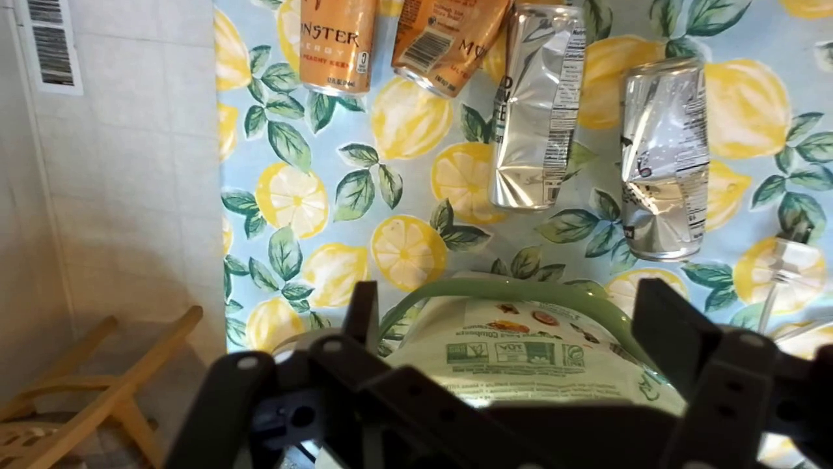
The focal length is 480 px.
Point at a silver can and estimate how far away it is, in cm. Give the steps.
Position in the image: (664, 90)
Opposite edges: (664, 60), (665, 260)
Size in the image = √((665 − 664)² + (260 − 60)²) = 200 px
Actual size ≈ 15.1 cm
Depth = focal length × actual size / size in the image = 480 × 15.1 / 200 = 36.2 cm
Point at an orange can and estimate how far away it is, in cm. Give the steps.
Position in the image: (336, 20)
Opposite edges: (300, 47), (371, 48)
Size in the image = √((371 − 300)² + (48 − 47)²) = 71 px
Actual size ≈ 5.5 cm
Depth = focal length × actual size / size in the image = 480 × 5.5 / 71 = 37.2 cm
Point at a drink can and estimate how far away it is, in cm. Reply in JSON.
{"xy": [450, 28], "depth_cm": 34.8}
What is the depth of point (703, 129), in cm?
35.5
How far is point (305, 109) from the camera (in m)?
0.43
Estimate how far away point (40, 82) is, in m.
1.23
